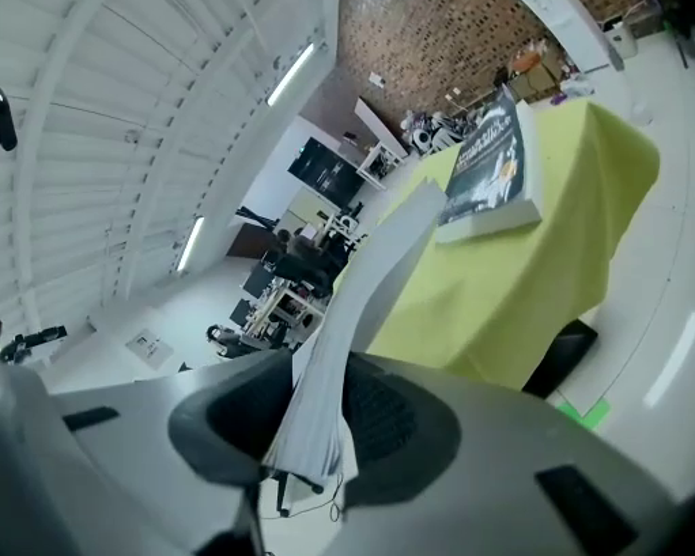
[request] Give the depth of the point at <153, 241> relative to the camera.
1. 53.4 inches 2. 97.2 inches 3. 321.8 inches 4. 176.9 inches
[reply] 2
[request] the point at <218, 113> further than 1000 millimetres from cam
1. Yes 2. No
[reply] 1
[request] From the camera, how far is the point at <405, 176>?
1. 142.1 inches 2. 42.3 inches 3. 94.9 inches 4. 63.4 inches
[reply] 1
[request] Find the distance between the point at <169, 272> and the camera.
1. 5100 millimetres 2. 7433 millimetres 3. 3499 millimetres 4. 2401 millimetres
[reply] 3
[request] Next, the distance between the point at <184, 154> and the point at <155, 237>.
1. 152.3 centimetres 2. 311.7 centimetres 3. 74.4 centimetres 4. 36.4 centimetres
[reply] 1
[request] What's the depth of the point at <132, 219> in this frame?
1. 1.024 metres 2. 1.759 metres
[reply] 2
